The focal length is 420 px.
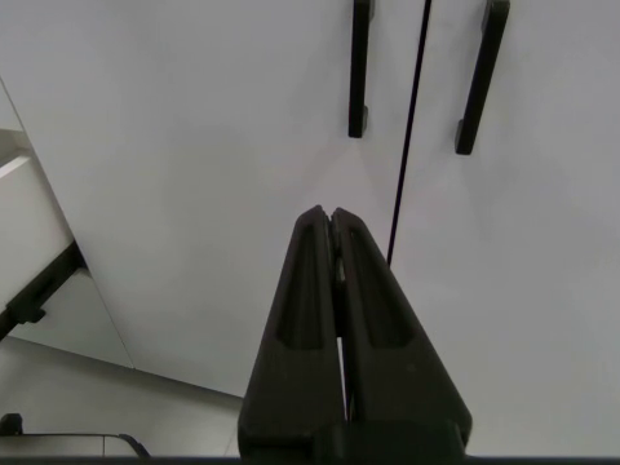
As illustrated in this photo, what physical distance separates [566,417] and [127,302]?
544mm

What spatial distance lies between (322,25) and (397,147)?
0.100 m

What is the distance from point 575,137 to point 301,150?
191 mm

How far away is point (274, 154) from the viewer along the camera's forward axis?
1.160 ft

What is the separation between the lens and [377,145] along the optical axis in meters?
0.319

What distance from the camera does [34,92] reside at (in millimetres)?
394

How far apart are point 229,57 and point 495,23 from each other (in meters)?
0.183

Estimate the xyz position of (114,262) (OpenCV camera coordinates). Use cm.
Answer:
(-24.6, 3.9, 52.5)

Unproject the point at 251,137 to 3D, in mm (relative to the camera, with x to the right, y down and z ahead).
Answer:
(-49, -79, 351)

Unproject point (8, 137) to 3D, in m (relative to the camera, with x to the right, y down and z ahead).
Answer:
(-0.324, -0.102, 0.443)

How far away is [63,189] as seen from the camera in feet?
1.533

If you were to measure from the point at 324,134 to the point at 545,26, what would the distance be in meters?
0.156

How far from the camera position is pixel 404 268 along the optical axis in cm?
38.3

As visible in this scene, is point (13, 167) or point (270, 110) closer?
point (270, 110)

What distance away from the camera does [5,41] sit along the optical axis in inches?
14.45

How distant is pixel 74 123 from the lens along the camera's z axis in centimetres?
40.2

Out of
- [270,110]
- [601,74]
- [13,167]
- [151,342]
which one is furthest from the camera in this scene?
[151,342]

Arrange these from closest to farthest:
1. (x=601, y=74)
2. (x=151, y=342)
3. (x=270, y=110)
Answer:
1. (x=601, y=74)
2. (x=270, y=110)
3. (x=151, y=342)

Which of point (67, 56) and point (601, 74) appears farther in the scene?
point (67, 56)

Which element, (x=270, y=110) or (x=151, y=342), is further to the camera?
(x=151, y=342)

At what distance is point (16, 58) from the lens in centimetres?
37.6

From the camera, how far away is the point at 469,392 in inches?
18.32

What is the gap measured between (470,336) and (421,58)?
269 mm
